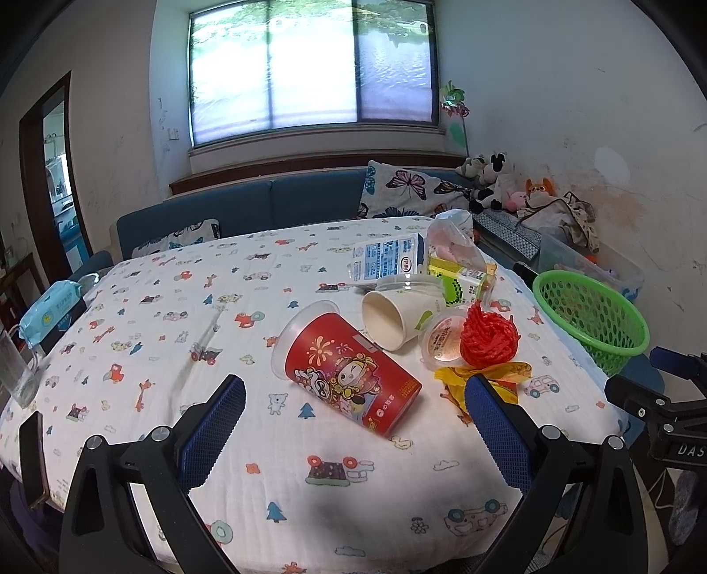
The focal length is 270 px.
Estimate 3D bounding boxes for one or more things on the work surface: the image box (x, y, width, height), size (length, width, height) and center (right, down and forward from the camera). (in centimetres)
- red paper cup: [271, 301, 151, 135], [11.2, 6.8, 8.2], [-0.8, 8.2, 22.0] cm

